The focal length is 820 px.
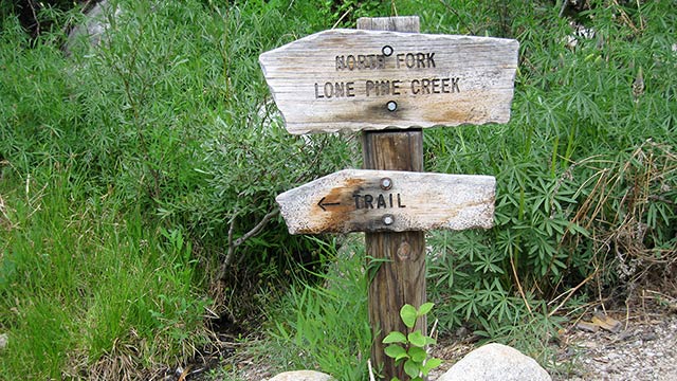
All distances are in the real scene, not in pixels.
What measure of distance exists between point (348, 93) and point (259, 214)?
79.9 inches

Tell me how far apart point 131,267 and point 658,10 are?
3.20 m

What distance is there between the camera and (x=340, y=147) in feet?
14.9

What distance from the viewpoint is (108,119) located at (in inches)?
208

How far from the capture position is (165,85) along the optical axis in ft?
17.9

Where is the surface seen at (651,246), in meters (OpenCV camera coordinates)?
(1.52, 0.27, 3.99)

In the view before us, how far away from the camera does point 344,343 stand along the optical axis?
3568mm

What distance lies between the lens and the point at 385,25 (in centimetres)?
289

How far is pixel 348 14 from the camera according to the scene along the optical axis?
665cm

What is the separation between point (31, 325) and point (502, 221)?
2543mm

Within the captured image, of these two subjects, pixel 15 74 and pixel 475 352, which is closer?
pixel 475 352

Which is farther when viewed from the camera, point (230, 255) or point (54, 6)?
point (54, 6)

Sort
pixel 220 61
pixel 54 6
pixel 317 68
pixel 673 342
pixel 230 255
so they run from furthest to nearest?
pixel 54 6 > pixel 220 61 > pixel 230 255 > pixel 673 342 > pixel 317 68

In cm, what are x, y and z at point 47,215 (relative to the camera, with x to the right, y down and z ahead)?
(-180, 15, 507)

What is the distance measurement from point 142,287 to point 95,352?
44cm

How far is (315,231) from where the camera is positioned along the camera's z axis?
9.92ft

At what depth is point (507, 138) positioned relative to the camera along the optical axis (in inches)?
159

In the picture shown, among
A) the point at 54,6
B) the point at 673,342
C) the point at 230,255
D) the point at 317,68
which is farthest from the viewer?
the point at 54,6

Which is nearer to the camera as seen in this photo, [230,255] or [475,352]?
[475,352]

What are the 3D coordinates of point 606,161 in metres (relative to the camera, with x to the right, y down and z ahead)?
(1.21, -0.13, 3.72)

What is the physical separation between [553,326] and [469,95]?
148 centimetres

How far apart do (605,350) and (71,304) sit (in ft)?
9.30

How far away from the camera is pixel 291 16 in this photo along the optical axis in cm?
661
